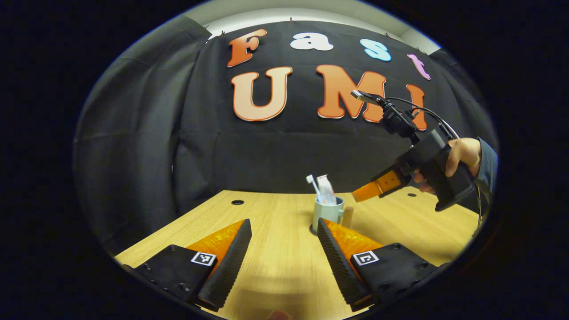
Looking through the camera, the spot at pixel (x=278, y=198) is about 67.1cm away.
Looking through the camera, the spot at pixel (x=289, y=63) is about 58.5cm away.
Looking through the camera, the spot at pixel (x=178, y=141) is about 53.6cm away.
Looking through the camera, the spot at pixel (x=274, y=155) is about 68.2cm away.
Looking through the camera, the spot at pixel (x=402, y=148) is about 59.0cm away.
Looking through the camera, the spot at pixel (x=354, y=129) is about 61.2cm away.
